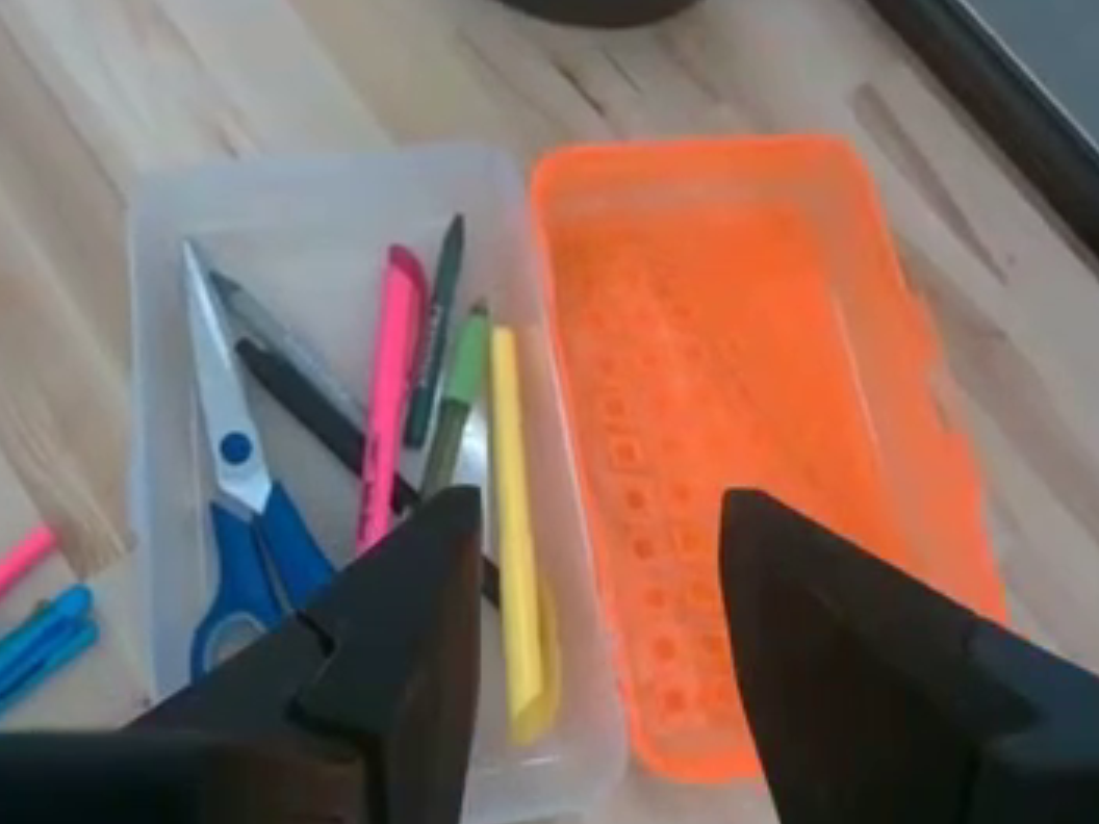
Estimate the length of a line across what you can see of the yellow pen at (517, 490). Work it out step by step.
Physical span ≈ 13.3 cm
Opposite edges: (506, 328), (535, 739)
Span in the image = √((535 - 506)² + (739 - 328)²) = 412 px
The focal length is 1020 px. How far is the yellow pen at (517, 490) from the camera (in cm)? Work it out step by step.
Distance = focal length · physical span / span in the image = 1020 · 13.3 / 412 = 32.9 cm
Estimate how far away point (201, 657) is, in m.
0.307
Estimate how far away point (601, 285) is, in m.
0.383
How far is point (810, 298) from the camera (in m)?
0.396
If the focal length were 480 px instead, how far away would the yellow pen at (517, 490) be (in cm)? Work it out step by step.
Distance = focal length · physical span / span in the image = 480 · 13.3 / 412 = 15.5 cm
